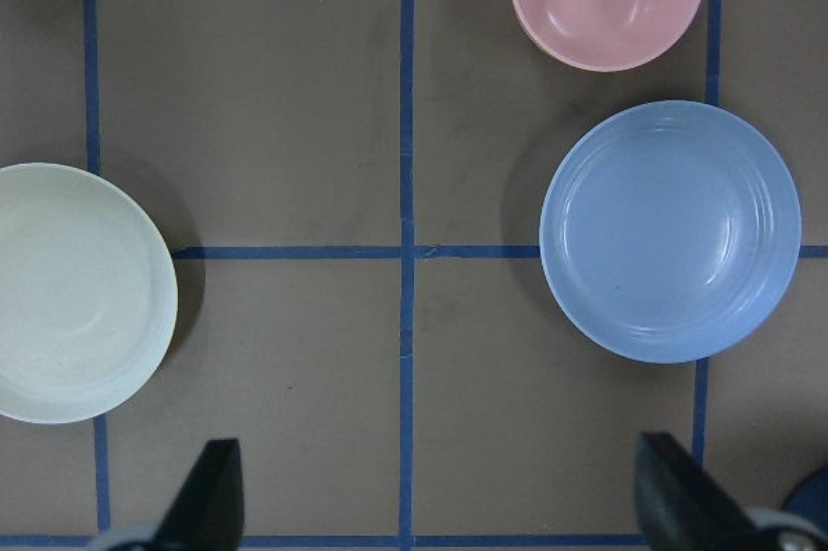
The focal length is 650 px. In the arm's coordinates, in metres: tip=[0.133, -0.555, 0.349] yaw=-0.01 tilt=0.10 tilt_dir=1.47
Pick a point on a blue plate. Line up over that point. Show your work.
Blue plate: pixel (671, 231)
Spot straight below the gripper: (399, 284)
Error right in the image ≈ 0.216 m
Error up in the image ≈ 0.038 m
Image right, in the arm's axes = (cos(yaw), sin(yaw)) = (cos(-0.01), sin(-0.01)) = (1.000, -0.010)
Image up, in the arm's axes = (-sin(yaw), cos(yaw)) = (0.010, 1.000)
Move = error right * image right + error up * image up = 0.216 * (1.000, -0.010) + 0.038 * (0.010, 1.000) = (0.216, 0.036) m
Goal = tip + move = (0.133, -0.555) + (0.216, 0.036) = (0.349, -0.519) m
Length of the move = sqrt(0.216^2 + 0.036^2) = 0.219 m
Lined up before the move (within 0.02 m)? 0.219 >= 0.02, so no
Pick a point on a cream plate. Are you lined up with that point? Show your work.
Cream plate: pixel (54, 290)
Spot straight below the gripper: (399, 284)
Error right in the image ≈ -0.271 m
Error up in the image ≈ 0.002 m
Image right, in the arm's axes = (cos(yaw), sin(yaw)) = (cos(-0.01), sin(-0.01)) = (1.000, -0.010)
Image up, in the arm's axes = (-sin(yaw), cos(yaw)) = (0.010, 1.000)
Move = error right * image right + error up * image up = -0.271 * (1.000, -0.010) + 0.002 * (0.010, 1.000) = (-0.271, 0.005) m
Goal = tip + move = (0.133, -0.555) + (-0.271, 0.005) = (-0.138, -0.550) m
Length of the move = sqrt((-0.271)^2 + 0.005^2) = 0.271 m
Lined up (within 0.02 m)? 0.271 >= 0.02, so no
